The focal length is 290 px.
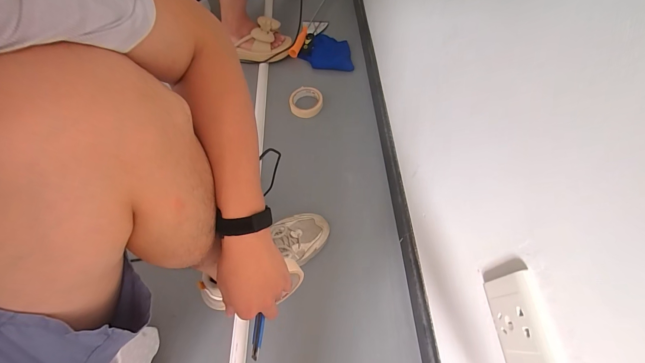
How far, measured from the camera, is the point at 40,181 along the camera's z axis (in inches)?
7.10

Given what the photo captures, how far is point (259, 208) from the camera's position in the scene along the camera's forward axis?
0.361m

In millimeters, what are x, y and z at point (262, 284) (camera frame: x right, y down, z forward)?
(-77, 133, 376)

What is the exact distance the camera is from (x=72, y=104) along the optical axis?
0.178 metres

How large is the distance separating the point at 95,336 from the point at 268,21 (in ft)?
2.967

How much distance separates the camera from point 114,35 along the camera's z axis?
202mm

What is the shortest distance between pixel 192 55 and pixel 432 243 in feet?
1.632

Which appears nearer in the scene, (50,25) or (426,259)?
(50,25)

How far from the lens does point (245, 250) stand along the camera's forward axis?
1.172ft

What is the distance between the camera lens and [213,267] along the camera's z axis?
449mm

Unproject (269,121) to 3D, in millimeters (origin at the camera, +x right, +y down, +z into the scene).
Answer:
(-197, -225, 1097)

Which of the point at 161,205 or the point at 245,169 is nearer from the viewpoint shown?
the point at 161,205

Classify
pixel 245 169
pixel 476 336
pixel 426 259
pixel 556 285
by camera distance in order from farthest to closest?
pixel 426 259 → pixel 476 336 → pixel 245 169 → pixel 556 285

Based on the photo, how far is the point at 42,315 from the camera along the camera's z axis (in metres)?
0.245

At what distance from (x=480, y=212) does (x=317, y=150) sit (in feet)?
2.192

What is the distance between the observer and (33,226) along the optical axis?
0.629 feet

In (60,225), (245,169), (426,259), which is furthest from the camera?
(426,259)

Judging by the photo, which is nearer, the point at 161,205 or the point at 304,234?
the point at 161,205

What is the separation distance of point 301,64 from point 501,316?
872mm

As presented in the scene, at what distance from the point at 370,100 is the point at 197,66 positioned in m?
0.731

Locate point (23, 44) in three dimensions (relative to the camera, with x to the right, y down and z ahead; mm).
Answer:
(-170, -78, 166)

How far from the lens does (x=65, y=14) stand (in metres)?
0.175

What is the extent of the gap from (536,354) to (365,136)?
80.5 cm
